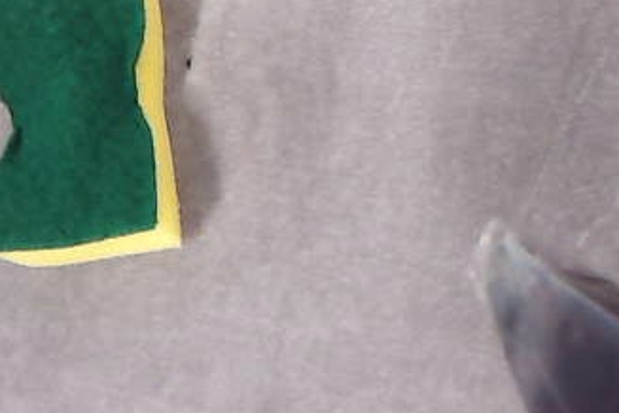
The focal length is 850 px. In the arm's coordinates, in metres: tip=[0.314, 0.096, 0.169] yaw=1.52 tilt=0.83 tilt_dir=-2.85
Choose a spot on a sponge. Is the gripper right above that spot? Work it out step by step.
Sponge: at (80, 190)
Going straight down, the gripper lands at: (360, 348)
Offset right in the image ≈ -0.084 m
Offset up in the image ≈ 0.049 m
Image right, in the arm's axes = (cos(yaw), sin(yaw)) = (cos(1.52), sin(1.52)) = (0.051, 0.999)
Image up, in the arm's axes = (-sin(yaw), cos(yaw)) = (-0.999, 0.051)
Move = offset right * image right + offset up * image up = -0.084 * (0.051, 0.999) + 0.049 * (-0.999, 0.051) = (-0.053, -0.081) m
Target = tip + move = (0.314, 0.096) + (-0.053, -0.081) = (0.261, 0.015) m
Length of the move = sqrt((-0.053)^2 + (-0.081)^2) = 0.097 m
Lined up (within 0.02 m)? 0.097 >= 0.02, so no
